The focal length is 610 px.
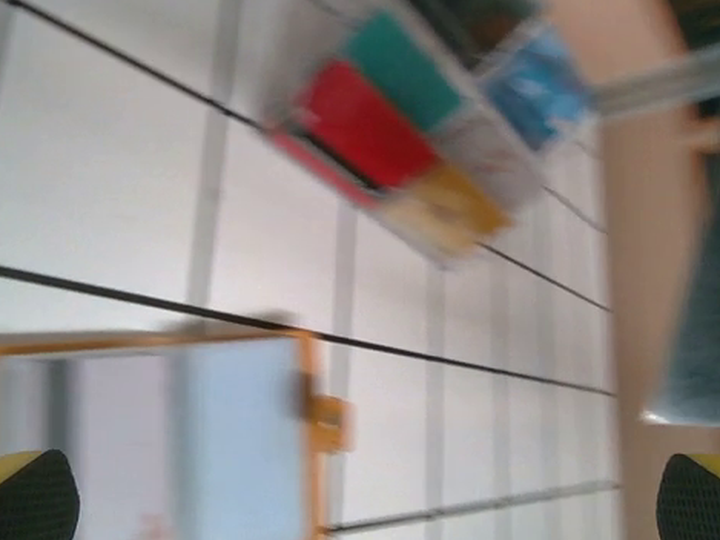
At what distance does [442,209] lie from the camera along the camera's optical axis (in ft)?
1.270

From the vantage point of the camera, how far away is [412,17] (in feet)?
1.001

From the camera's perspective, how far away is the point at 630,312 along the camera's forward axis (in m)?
0.777

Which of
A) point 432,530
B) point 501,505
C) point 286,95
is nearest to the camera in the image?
point 286,95

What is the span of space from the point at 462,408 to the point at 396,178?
18.2 cm

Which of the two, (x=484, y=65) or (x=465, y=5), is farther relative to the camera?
(x=484, y=65)

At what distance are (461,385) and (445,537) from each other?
0.102 meters

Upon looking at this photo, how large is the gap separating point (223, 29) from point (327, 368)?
0.183 metres

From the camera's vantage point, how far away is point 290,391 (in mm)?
286

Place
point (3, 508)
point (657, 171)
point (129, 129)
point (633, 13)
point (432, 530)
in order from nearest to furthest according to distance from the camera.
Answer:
1. point (3, 508)
2. point (129, 129)
3. point (432, 530)
4. point (633, 13)
5. point (657, 171)

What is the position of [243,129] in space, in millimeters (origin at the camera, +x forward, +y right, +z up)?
(302, -58, 70)

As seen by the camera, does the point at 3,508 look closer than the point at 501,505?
Yes

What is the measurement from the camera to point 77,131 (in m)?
0.233

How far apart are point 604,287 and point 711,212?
0.639 meters

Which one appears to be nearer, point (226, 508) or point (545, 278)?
point (226, 508)

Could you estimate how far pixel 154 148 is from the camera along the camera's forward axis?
26.0cm

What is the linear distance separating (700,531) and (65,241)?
0.216m

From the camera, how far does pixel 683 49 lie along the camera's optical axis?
2.511 ft

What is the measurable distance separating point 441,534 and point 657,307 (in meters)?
0.501

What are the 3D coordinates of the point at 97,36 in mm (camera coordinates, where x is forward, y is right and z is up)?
(244, -107, 96)

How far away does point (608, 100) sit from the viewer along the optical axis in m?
0.849

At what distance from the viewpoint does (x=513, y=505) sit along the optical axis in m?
0.481

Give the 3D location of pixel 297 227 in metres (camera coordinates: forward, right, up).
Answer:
(0.324, -0.034, 0.023)
